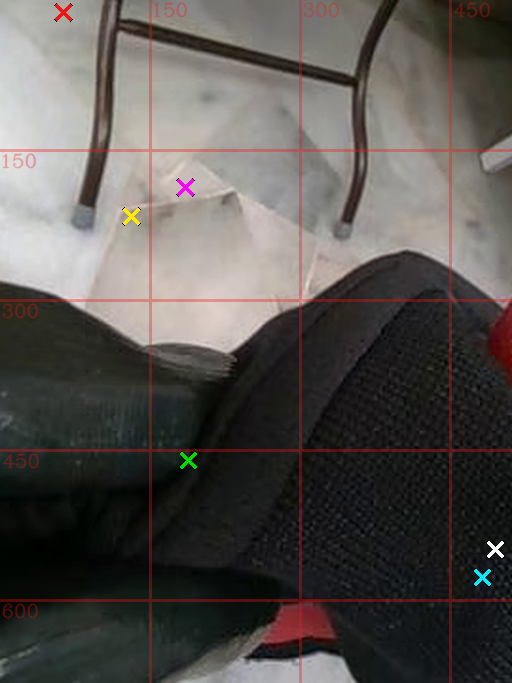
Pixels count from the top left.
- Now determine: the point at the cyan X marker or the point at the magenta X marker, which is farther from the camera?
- the point at the magenta X marker
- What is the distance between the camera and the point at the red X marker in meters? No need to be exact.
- 1.05 m
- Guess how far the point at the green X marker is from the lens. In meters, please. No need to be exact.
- 0.07 m
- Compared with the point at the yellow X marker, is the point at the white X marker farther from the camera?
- no
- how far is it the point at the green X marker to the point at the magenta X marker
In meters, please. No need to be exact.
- 1.05 m
